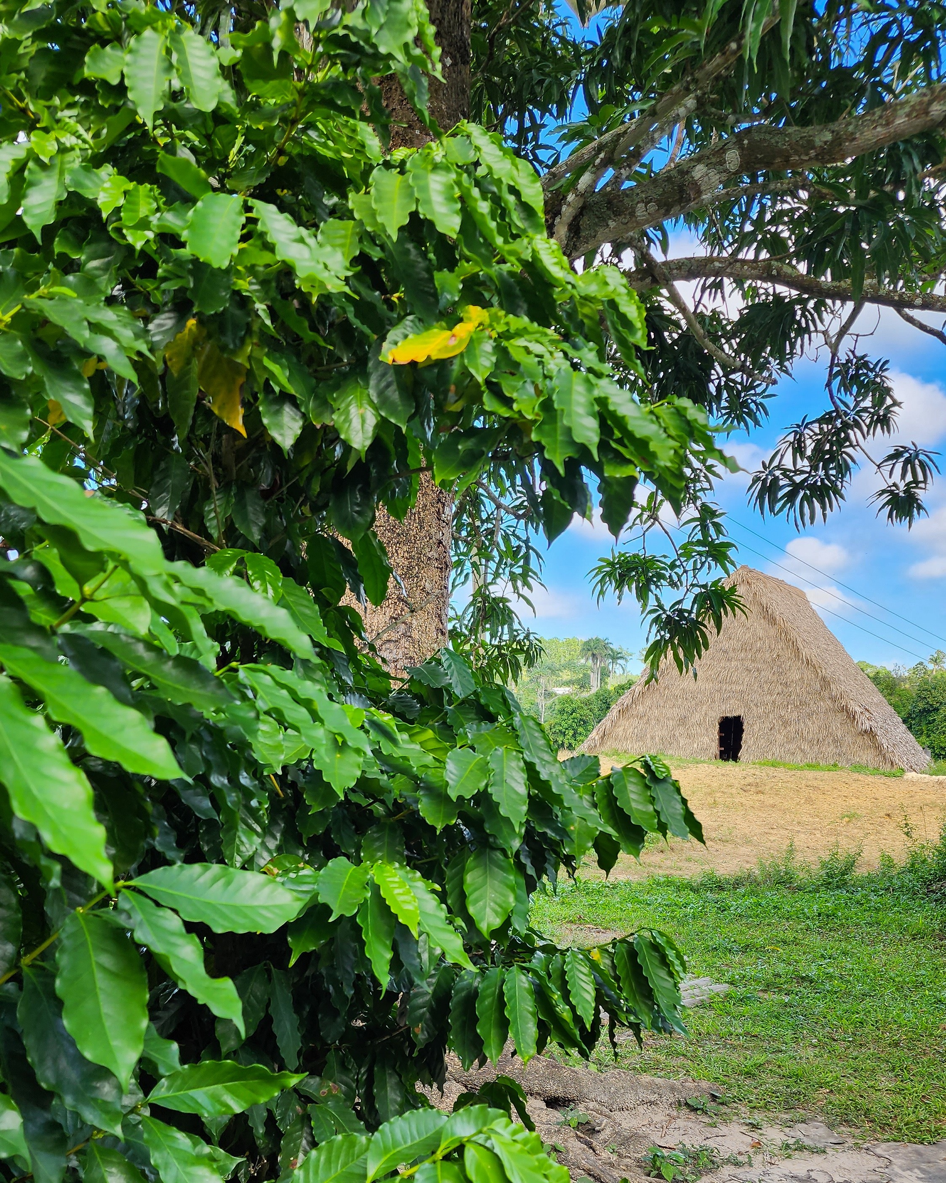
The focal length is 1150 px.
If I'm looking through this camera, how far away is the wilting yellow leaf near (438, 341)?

Estimated at 1.36 meters.

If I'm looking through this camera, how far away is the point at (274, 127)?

Estimated at 1.40 meters.

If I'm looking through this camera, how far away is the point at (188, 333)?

Estimated at 1.40 meters.

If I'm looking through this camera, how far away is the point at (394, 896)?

Estimated at 1.37 meters.

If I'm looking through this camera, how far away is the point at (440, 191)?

Estimated at 1.36 meters.

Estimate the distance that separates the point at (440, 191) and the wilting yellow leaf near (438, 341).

Estimated: 0.18 meters.

